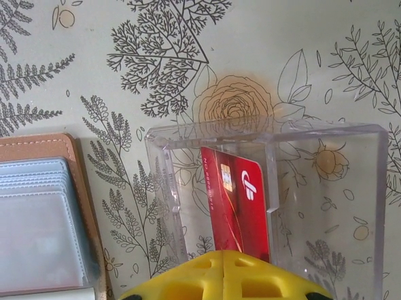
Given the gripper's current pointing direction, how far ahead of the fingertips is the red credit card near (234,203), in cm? Approx. 1.9 centimeters.
